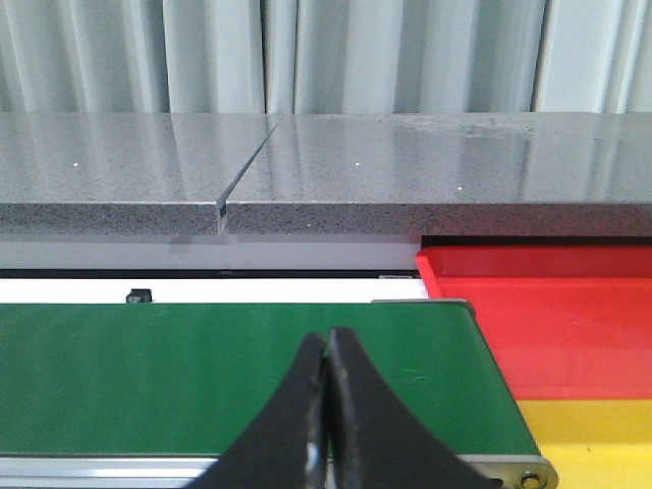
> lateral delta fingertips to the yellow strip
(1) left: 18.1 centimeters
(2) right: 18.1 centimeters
(2) right: 18.1 centimeters
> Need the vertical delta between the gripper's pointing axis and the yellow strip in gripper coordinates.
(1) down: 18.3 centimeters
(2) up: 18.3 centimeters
(1) down: 18.3 centimeters
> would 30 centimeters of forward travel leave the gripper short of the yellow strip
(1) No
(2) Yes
(1) No
